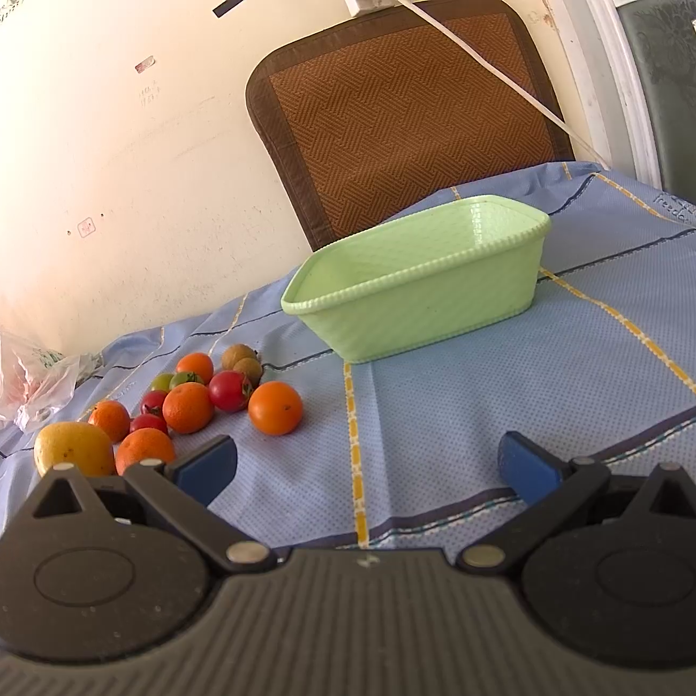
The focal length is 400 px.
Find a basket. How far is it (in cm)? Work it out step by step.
Pixel: (418, 305)
Opposite edges: (297, 317), (544, 240)
Size in pixels = sqrt((544 - 297)^2 + (317 - 240)^2) = 259 px
Physical size: about 14.7 cm
Distance = focal length * physical size / size in pixels = 400 * 14.7 / 259 = 22.7 cm
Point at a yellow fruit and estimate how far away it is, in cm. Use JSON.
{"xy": [74, 449], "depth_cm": 20.3}
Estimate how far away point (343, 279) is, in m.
0.361
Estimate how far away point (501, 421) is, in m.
0.164
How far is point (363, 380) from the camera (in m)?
0.231
